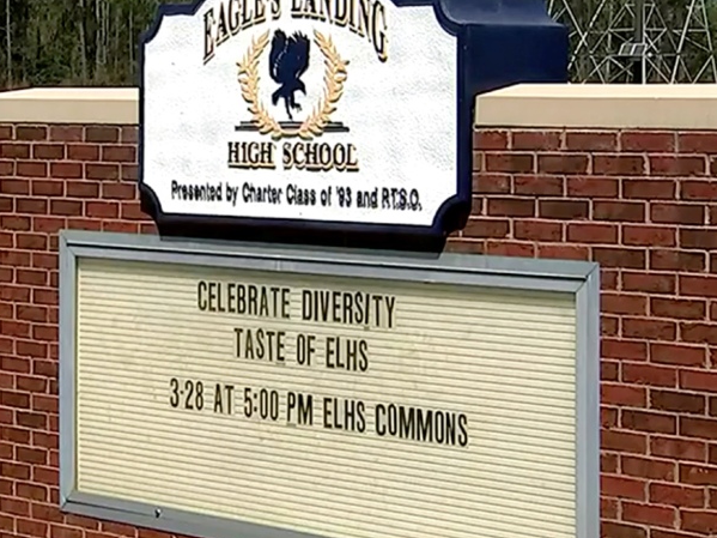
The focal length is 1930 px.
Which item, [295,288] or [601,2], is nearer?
[295,288]

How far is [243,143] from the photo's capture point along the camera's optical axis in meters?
7.20

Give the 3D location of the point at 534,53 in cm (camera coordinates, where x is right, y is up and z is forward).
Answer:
(61, 74, 670)

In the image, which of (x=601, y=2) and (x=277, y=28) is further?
(x=601, y=2)

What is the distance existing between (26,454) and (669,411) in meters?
3.07

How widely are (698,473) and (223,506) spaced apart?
6.96 feet

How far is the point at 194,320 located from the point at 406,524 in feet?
4.09

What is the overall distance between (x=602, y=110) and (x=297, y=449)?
1.84m

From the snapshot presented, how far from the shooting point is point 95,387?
7857 millimetres

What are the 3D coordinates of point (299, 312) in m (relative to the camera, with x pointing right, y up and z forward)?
(-0.22, -0.16, 7.18)

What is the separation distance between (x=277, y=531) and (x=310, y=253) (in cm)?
107

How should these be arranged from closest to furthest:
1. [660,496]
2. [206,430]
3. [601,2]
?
[660,496] < [206,430] < [601,2]

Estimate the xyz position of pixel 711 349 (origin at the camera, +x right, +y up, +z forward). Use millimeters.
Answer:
(1096, -249, 6045)

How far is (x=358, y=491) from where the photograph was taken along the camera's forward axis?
7030 millimetres

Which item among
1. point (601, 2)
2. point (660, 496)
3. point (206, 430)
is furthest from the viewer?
point (601, 2)

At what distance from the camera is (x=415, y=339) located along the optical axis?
684 centimetres

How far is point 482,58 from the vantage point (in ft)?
21.5

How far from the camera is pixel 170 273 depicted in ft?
24.9

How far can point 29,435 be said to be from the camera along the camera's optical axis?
8054mm

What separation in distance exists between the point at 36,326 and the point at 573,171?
2693mm

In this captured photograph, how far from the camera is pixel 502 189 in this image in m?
6.52

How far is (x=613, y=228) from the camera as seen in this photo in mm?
6273
